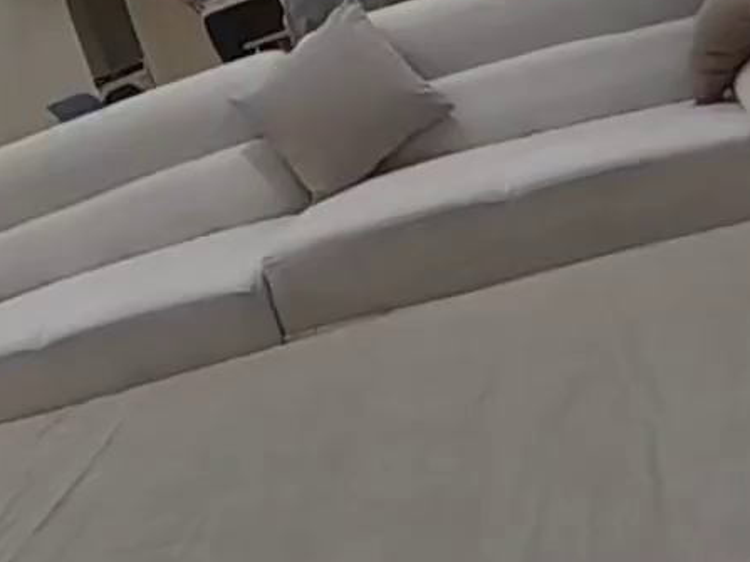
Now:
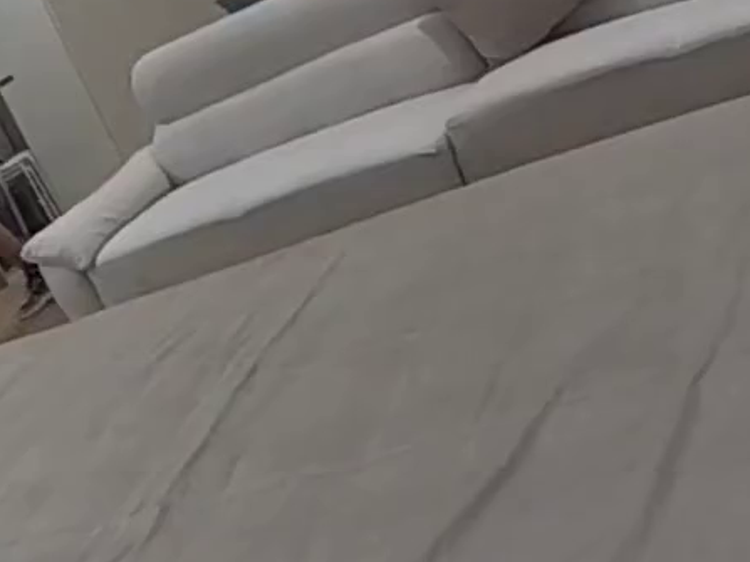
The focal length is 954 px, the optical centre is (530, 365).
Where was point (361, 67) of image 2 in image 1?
[182, 192]
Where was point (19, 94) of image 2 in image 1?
out of view
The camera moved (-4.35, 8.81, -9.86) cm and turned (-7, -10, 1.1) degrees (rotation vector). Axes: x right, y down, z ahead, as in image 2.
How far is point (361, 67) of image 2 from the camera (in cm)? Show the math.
In image 1: (182, 192)
Lens distortion: too large to triangulate
Depth ≈ 262.1 cm
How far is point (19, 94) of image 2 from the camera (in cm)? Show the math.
In image 1: out of view, so can't triangulate
Depth ≈ 491.4 cm
